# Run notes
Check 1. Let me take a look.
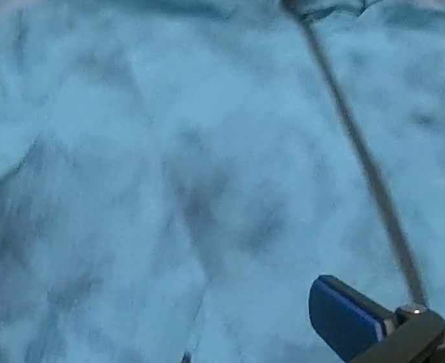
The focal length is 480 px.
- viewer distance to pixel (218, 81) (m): 0.378
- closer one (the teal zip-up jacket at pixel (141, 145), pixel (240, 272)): pixel (240, 272)
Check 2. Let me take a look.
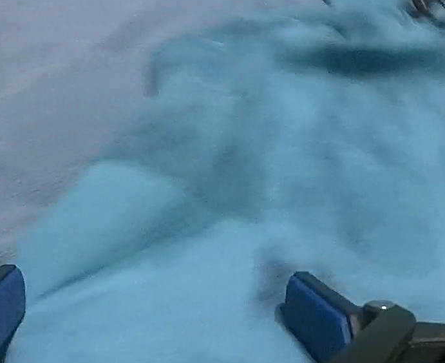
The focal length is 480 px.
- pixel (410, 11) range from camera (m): 0.385
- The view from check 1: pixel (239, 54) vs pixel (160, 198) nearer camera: pixel (160, 198)
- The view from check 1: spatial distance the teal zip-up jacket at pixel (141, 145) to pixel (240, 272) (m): 0.109
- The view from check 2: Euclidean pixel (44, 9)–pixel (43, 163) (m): 0.221
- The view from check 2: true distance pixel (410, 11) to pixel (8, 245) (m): 0.366
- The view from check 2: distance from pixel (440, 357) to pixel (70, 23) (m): 0.375
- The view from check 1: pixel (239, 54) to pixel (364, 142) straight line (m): 0.131
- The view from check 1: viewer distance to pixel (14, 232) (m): 0.217
